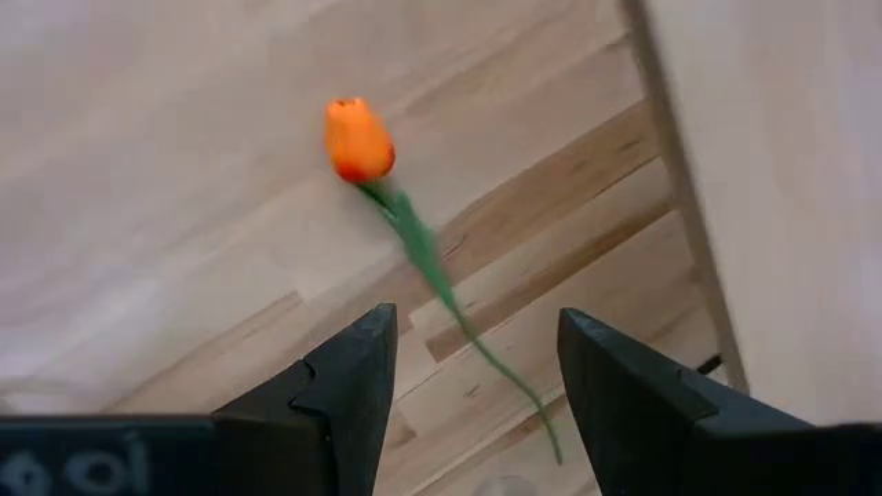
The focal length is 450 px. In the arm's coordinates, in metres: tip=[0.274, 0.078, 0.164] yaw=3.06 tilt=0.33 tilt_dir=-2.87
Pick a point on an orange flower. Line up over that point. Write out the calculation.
Orange flower: pixel (360, 142)
Spot straight below the gripper: (373, 220)
Offset right in the image ≈ -0.010 m
Offset up in the image ≈ 0.045 m
Image right, in the arm's axes = (cos(yaw), sin(yaw)) = (cos(3.06), sin(3.06)) = (-0.997, 0.082)
Image up, in the arm's axes = (-sin(yaw), cos(yaw)) = (-0.082, -0.997)
Move = offset right × image right + offset up × image up = -0.010 × (-0.997, 0.082) + 0.045 × (-0.082, -0.997) = (0.006, -0.046) m
Goal = tip + move = (0.274, 0.078) + (0.006, -0.046) = (0.280, 0.032) m
Distance to move = √(0.006² + (-0.046)²) = 0.046 m
Already lined up (within 0.02 m)? 0.046 ≥ 0.02, so no
